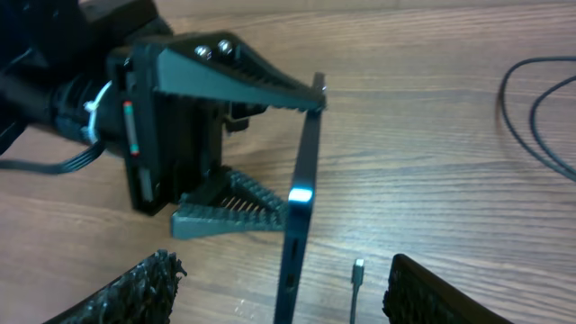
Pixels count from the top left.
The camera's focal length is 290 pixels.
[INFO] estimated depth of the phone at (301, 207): 87 millimeters
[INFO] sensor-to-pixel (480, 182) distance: 343 millimeters
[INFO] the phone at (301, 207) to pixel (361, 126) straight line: 334 millimeters
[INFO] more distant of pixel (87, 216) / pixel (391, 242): pixel (87, 216)
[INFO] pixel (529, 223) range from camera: 317 millimeters
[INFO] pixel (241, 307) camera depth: 339 millimeters
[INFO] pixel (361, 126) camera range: 400 millimeters
